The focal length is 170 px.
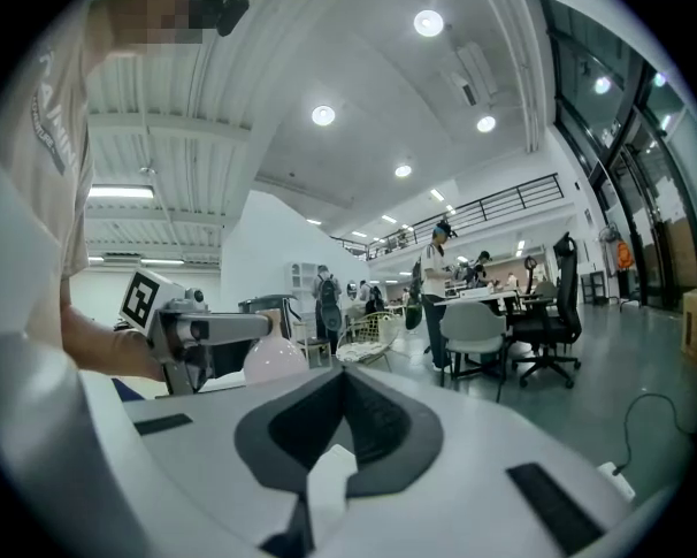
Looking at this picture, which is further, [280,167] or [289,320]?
[280,167]

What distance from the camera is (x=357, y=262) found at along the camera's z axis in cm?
512.0

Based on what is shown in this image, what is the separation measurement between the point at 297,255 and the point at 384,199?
16.904ft

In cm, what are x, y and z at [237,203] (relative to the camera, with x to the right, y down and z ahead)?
(-154.2, -106.0, 206.5)

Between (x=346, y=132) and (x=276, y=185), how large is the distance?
3153mm

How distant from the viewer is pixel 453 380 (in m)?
1.38

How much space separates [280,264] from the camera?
3.48 metres

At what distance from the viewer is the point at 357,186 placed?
640.7 cm

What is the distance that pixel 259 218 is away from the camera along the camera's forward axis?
3288 millimetres

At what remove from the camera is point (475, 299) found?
4.248 ft

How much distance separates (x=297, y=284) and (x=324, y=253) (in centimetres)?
114.2

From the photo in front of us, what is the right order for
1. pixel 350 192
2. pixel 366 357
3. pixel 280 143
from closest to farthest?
1. pixel 366 357
2. pixel 280 143
3. pixel 350 192

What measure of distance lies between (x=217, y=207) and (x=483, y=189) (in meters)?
7.06

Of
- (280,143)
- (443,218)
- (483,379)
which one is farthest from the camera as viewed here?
(443,218)

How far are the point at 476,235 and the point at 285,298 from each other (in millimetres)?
5354

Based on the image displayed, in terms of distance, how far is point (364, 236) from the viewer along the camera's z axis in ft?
30.35

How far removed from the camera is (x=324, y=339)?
215.6cm

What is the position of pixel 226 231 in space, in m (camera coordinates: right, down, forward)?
(-1.963, -0.760, 2.400)

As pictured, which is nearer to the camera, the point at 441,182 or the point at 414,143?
the point at 414,143

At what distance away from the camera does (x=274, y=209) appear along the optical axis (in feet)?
11.81

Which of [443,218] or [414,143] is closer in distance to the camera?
[414,143]

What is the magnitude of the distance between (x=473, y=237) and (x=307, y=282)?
4.87 metres

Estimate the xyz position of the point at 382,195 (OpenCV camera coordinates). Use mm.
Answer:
(1429, -3535, 6829)
